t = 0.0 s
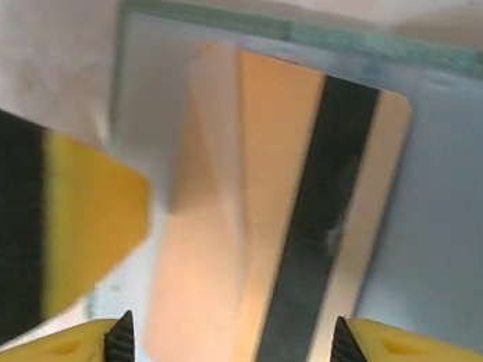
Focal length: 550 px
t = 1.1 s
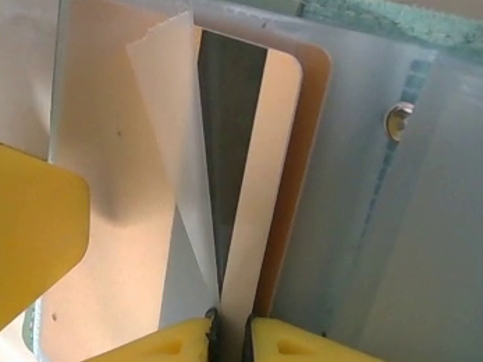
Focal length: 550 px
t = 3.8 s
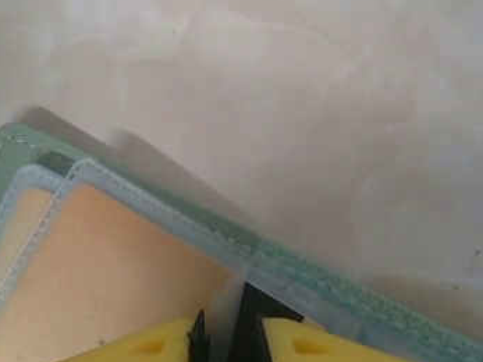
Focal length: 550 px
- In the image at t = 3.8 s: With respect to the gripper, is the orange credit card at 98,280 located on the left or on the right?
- Left, that's it.
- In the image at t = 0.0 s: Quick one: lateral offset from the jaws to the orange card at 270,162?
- Maybe 1.0 cm to the right.
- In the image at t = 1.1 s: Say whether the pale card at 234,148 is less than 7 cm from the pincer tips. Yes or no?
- yes
